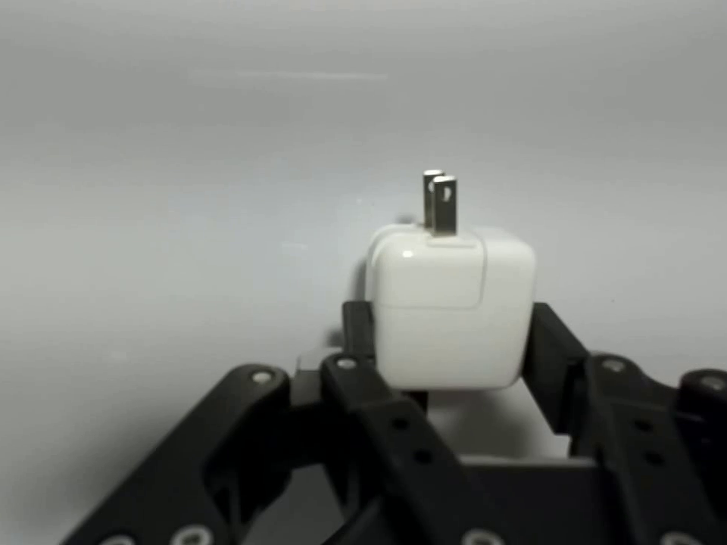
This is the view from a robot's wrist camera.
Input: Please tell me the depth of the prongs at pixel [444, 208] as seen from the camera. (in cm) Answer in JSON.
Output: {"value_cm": 15.3}
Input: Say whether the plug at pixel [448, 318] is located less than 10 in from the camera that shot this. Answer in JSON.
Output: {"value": true}
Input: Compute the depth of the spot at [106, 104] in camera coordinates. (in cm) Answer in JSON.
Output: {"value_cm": 17.3}
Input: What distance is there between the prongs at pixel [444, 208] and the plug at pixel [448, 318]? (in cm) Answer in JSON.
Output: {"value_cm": 3.0}
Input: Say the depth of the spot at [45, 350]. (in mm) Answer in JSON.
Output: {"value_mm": 189}
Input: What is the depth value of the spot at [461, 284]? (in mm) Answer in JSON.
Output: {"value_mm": 152}
